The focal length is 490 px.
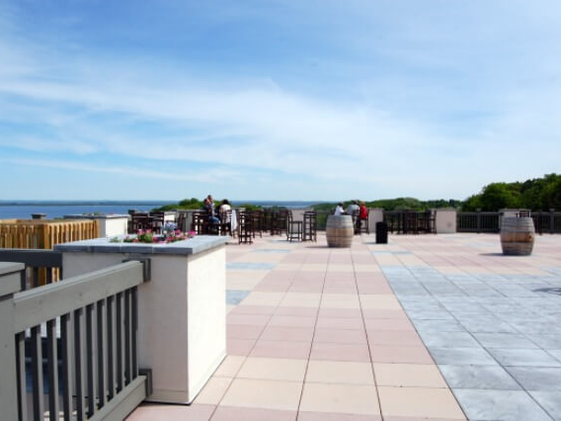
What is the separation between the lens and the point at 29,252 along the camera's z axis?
4.06 m

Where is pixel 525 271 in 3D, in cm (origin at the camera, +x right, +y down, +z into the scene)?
(535, 133, 1085)

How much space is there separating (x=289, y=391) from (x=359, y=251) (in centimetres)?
1157

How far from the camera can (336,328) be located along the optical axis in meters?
5.94

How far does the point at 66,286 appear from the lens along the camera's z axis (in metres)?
2.56

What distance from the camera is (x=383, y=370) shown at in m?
4.49

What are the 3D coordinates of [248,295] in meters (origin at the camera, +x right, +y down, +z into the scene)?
(-0.52, 1.38, 7.92)

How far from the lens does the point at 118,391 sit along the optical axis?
3.30m

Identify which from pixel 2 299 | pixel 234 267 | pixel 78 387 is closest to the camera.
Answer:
pixel 2 299

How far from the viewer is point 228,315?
21.5 feet

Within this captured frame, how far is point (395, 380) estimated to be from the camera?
4.23 meters

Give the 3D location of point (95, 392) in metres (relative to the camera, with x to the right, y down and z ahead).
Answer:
(-1.14, 1.12, 3.01)

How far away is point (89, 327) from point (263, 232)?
21381 millimetres

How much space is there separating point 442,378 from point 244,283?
529 cm

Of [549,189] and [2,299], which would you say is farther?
[549,189]

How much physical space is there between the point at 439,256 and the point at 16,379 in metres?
13.0

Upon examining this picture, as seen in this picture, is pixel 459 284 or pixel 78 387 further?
pixel 459 284

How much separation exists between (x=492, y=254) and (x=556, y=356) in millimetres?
10037

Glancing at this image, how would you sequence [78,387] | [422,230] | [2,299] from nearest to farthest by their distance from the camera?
[2,299], [78,387], [422,230]

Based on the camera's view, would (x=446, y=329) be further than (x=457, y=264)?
No

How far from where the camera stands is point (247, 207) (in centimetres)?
2938

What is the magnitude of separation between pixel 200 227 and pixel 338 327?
1440 centimetres

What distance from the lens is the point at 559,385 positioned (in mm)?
4105
